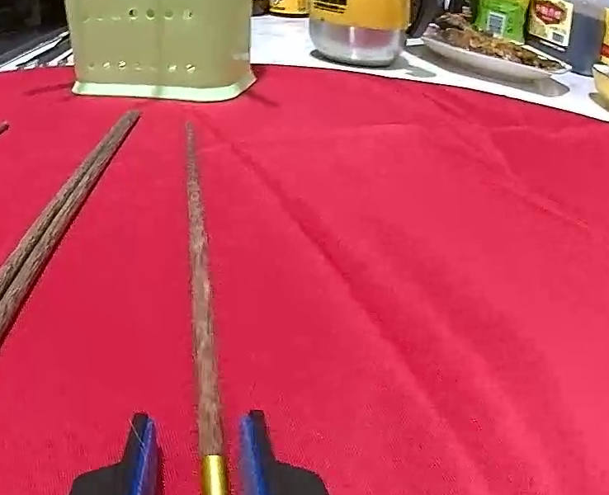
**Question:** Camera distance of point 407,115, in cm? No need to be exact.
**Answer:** Approx. 36 centimeters.

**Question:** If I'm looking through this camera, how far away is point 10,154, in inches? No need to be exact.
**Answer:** Approx. 11 inches.

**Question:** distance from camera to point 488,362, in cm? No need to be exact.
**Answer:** Approx. 16 centimeters.

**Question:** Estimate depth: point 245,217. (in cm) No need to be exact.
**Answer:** Approx. 22 centimeters.

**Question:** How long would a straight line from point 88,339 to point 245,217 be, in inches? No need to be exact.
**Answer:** Approx. 4 inches.

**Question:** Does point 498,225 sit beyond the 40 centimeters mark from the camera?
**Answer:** No.

